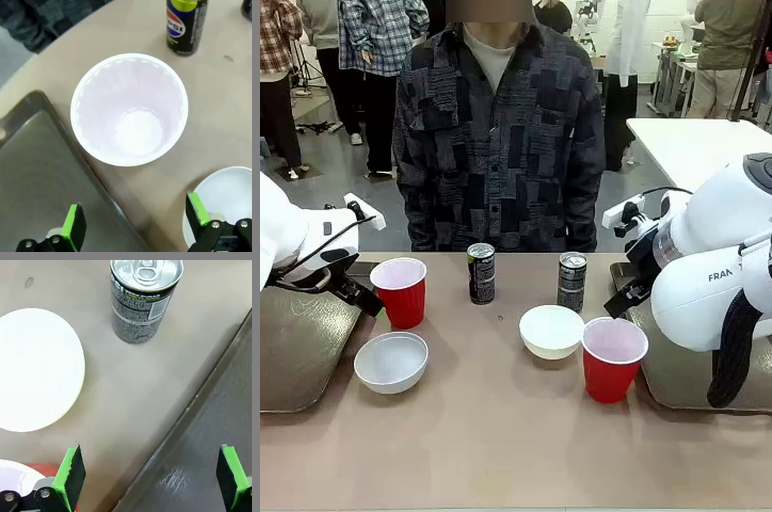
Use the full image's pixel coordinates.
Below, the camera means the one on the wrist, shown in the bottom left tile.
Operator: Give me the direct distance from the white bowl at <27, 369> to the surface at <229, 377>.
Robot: 21.4 centimeters
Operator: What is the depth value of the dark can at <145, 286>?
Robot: 15.3 centimeters
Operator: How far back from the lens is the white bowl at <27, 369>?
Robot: 22.0 centimeters
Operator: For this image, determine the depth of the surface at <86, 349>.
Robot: 26.1 centimeters
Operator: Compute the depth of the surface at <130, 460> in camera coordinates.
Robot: 24.5 centimeters
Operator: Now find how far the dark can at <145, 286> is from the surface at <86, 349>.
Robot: 12.4 centimeters
